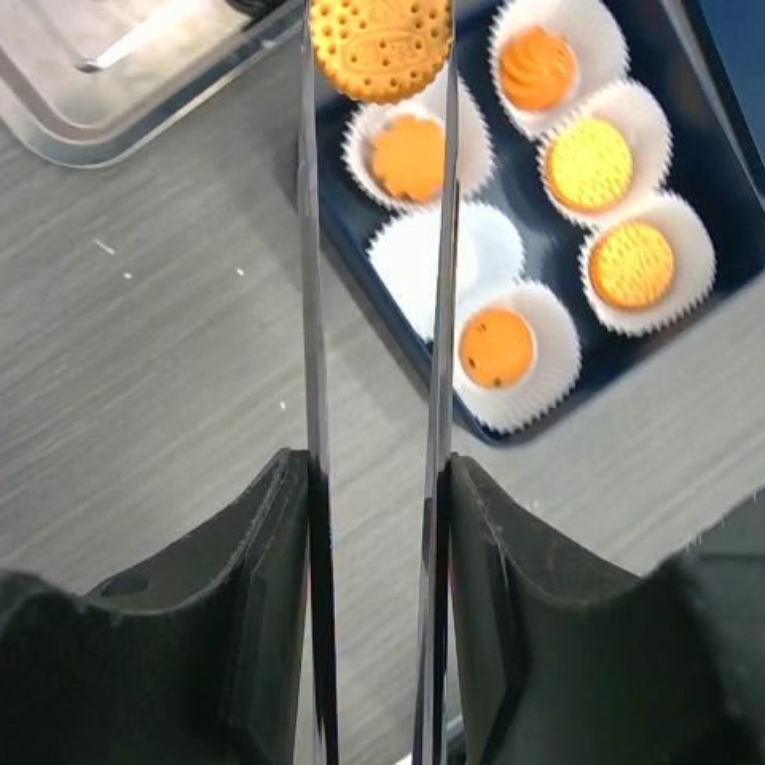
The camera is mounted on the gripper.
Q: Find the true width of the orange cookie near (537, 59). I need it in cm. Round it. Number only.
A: 4
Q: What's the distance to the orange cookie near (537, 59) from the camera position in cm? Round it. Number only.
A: 32
